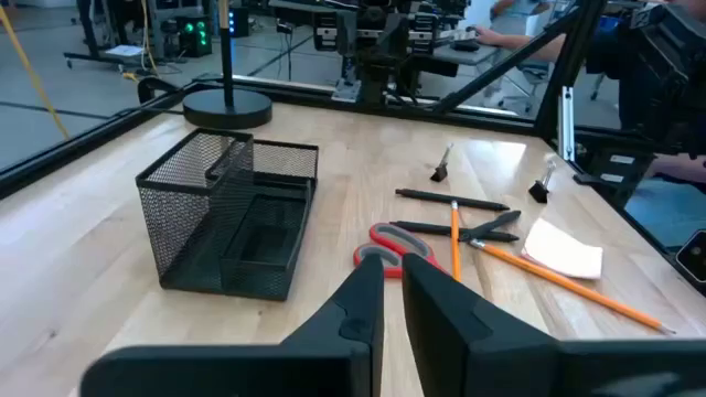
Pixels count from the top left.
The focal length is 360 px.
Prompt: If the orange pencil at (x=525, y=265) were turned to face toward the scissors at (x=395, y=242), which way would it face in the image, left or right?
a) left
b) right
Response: a

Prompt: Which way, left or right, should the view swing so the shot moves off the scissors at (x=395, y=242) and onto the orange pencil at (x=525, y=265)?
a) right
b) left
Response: a

